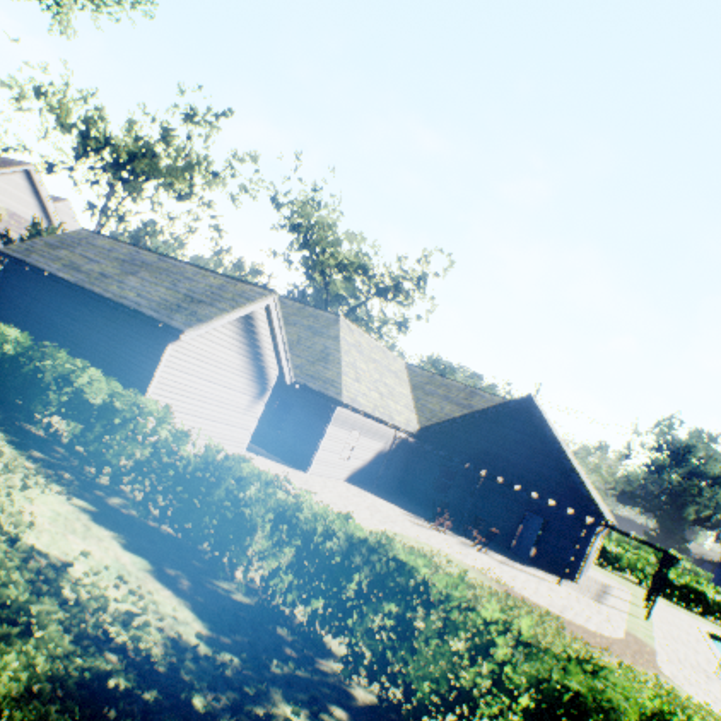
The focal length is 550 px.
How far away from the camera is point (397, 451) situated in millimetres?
30463

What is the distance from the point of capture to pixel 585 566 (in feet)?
100

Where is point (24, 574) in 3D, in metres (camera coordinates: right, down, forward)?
(-3.45, 2.20, 5.22)

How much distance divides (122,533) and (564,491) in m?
24.6

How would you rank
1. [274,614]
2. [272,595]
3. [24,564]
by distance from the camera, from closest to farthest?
[24,564]
[272,595]
[274,614]

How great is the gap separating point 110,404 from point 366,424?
16.7 m

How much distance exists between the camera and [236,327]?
16.9 metres

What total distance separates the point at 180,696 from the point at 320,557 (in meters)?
2.85

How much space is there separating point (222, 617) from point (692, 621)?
3629 centimetres

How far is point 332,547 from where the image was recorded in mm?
7812

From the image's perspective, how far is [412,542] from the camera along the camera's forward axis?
19011 millimetres

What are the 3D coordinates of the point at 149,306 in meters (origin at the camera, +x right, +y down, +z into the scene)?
(-6.28, -1.59, 15.66)

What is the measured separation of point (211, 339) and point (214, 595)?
9.54 m

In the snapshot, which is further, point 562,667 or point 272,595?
point 272,595

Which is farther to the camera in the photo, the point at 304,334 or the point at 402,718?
the point at 304,334

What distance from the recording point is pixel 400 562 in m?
7.35

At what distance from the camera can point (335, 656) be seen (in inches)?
310

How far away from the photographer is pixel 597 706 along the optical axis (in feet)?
20.5

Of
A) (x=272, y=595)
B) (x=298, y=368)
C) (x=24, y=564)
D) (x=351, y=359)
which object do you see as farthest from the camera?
(x=351, y=359)

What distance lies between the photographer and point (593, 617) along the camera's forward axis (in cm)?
2050

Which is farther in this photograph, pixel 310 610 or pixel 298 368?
pixel 298 368

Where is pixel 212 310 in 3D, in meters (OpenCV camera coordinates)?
(-4.35, -1.47, 15.63)

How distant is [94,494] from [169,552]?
6.65 feet
